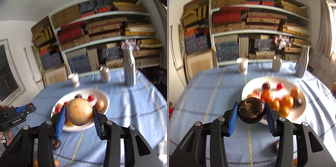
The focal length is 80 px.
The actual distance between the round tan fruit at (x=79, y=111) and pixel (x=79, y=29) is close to 130 centimetres.
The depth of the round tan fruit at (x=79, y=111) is 10 centimetres.
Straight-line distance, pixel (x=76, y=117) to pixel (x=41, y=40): 185 centimetres.
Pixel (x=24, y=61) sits 123 centimetres from the camera.
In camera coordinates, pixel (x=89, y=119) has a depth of 10 centimetres.
